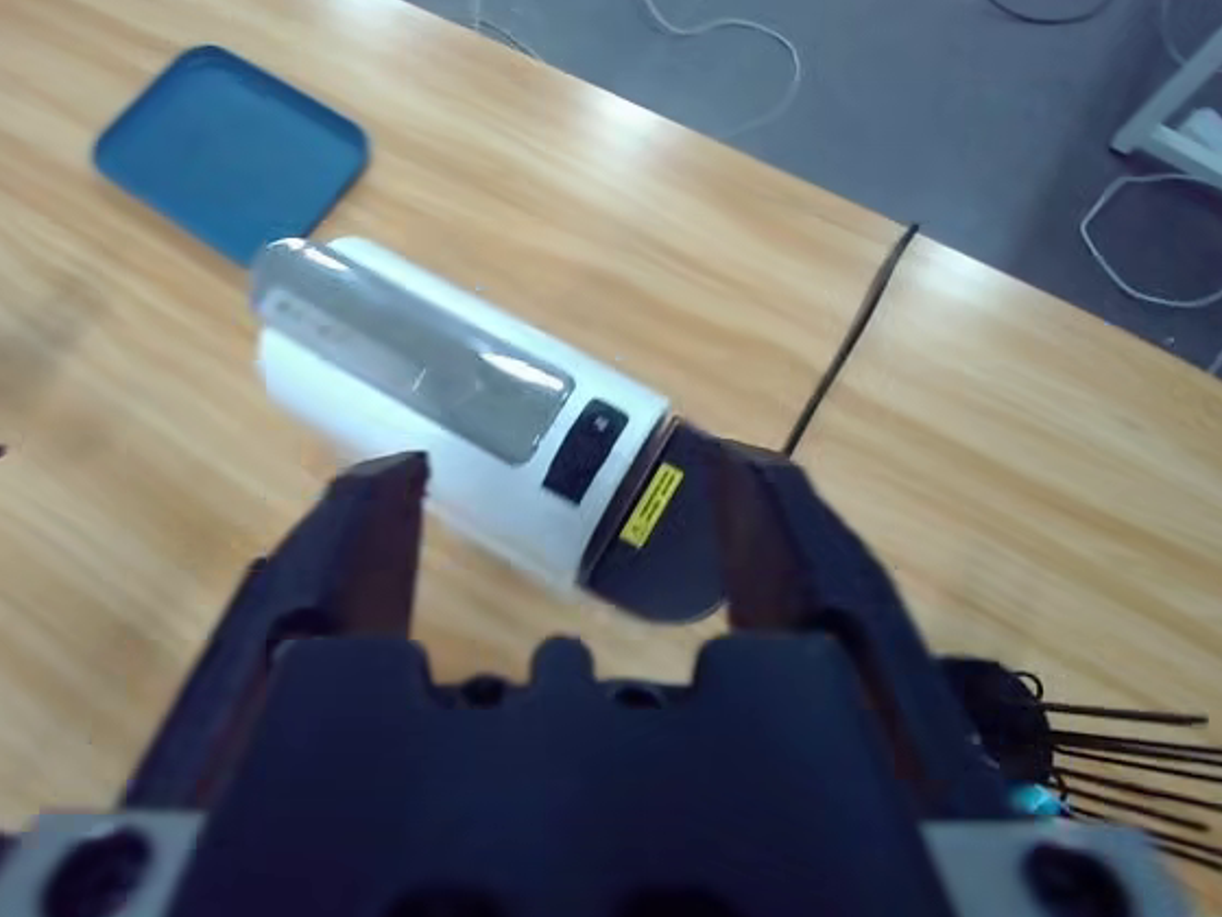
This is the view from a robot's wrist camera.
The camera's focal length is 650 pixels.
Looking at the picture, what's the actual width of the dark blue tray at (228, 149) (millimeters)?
167 millimeters

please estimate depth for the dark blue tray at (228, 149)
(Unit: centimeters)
60.1 centimeters

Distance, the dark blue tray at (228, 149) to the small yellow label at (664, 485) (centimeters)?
55.2 centimeters

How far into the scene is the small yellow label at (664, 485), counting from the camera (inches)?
13.2 inches

